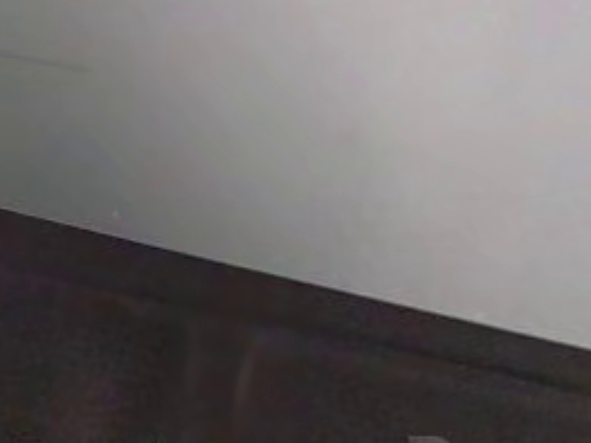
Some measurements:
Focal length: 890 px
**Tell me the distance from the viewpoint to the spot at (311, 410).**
33.9 centimeters.

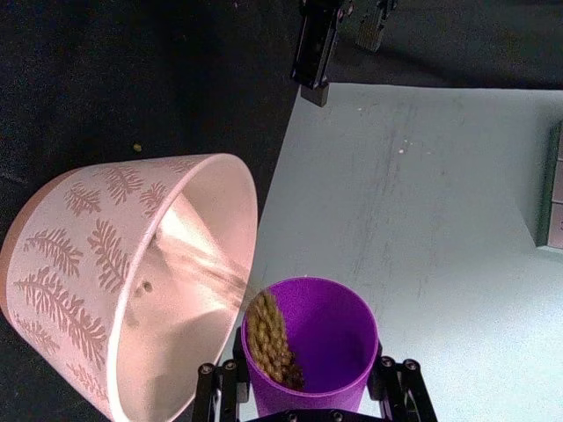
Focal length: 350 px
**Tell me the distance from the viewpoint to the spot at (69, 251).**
12.7 centimeters.

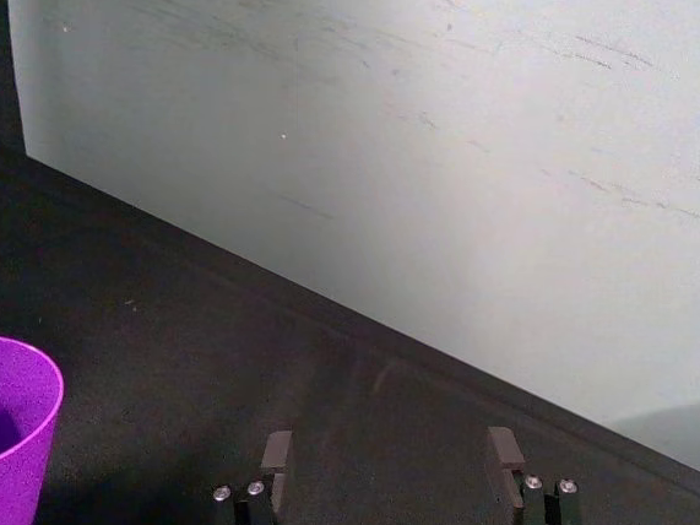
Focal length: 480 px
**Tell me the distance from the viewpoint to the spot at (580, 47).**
55.8 centimeters.

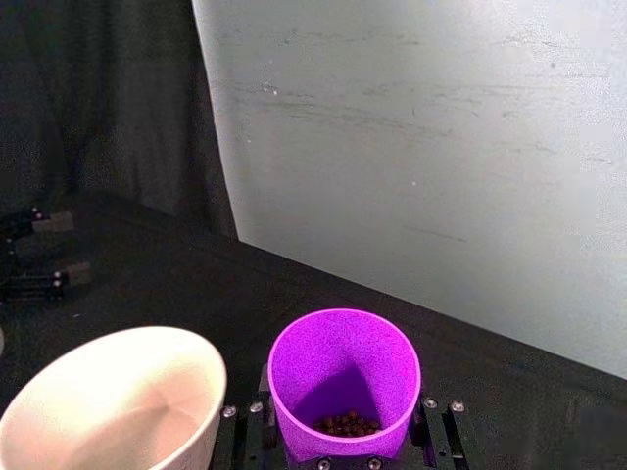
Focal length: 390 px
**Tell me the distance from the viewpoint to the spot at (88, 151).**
83.0 centimeters.

